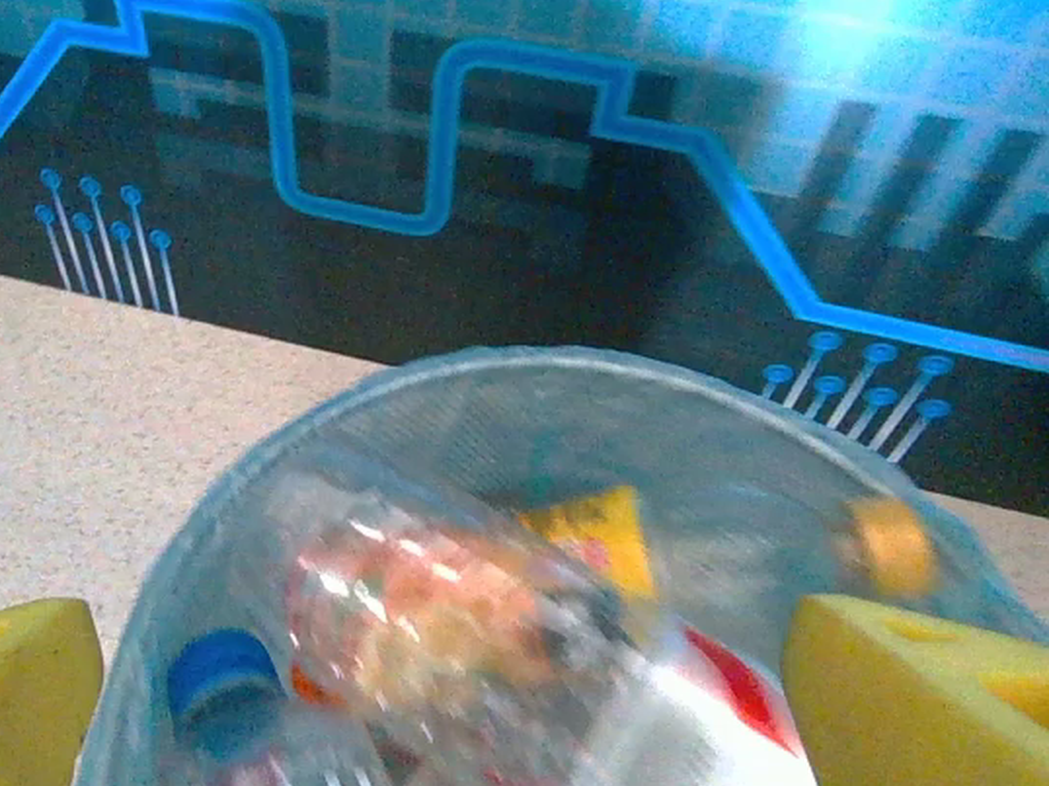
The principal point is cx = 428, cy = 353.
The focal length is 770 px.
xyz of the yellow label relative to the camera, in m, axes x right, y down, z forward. (0.053, 0.057, 0.237)
